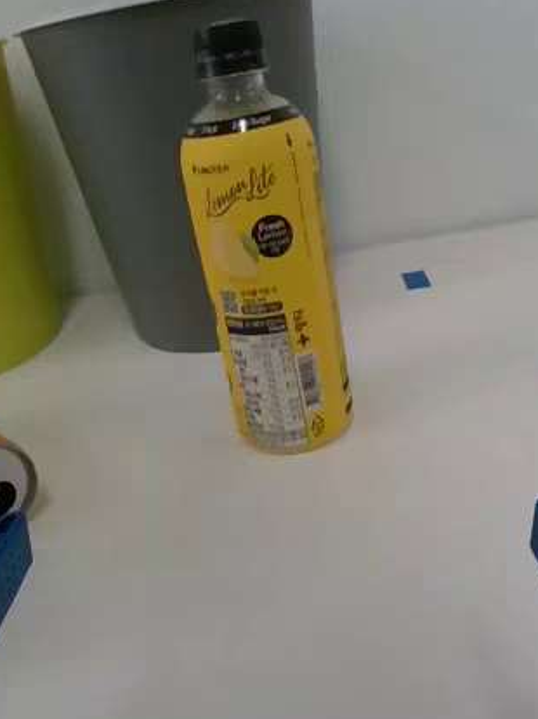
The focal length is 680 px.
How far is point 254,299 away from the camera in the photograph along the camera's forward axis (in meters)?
0.313

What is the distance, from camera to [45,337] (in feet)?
1.819

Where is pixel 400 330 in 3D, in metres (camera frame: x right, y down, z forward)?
(0.090, -0.020, 0.466)

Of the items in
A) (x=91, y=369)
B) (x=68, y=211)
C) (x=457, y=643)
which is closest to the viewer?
(x=457, y=643)

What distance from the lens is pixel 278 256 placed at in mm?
304

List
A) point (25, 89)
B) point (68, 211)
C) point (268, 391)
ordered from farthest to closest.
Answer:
point (68, 211)
point (25, 89)
point (268, 391)

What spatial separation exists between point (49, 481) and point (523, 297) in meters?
0.337

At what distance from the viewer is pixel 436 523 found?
11.53 inches

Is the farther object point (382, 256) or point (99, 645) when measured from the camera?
point (382, 256)

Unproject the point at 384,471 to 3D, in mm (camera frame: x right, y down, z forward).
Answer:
(56, 54, 331)

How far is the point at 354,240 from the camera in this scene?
25.20 inches

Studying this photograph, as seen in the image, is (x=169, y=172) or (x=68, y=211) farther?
(x=68, y=211)

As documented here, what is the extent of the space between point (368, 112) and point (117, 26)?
0.892ft

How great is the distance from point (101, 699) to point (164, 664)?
2.4 cm

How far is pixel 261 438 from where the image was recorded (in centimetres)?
35.3

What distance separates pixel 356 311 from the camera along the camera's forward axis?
1.672 feet

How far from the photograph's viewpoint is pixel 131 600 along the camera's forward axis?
28.4cm

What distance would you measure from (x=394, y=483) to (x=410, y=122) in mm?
381

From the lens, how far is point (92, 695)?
24.6 cm

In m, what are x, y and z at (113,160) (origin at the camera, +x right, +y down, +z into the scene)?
(-0.097, -0.125, 0.423)

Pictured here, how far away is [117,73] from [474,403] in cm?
27.6

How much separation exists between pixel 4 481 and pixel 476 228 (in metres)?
0.477

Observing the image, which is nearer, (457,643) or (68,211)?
(457,643)
